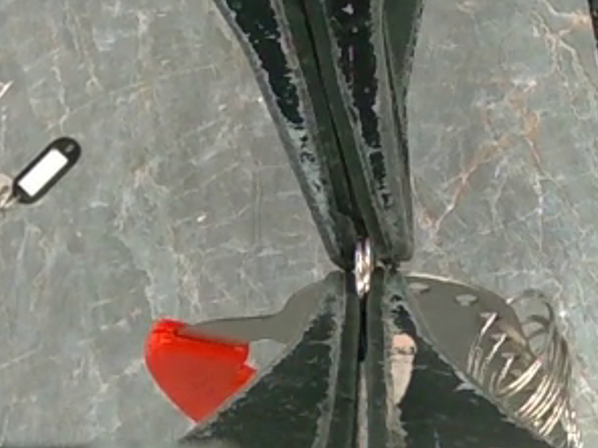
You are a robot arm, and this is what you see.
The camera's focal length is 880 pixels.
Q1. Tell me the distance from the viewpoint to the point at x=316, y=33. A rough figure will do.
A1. 12 cm

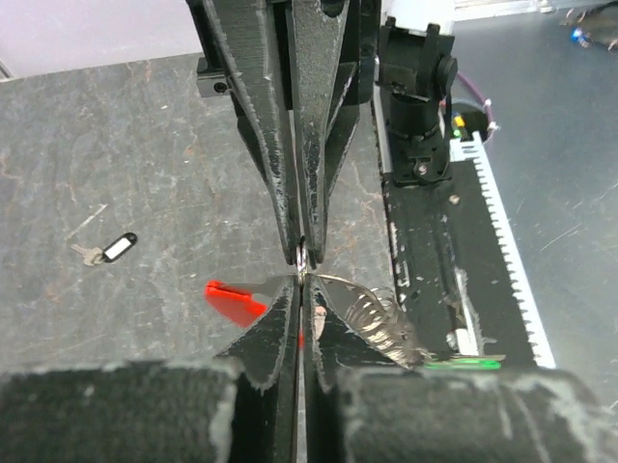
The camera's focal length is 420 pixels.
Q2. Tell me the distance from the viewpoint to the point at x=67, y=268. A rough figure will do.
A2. 51 cm

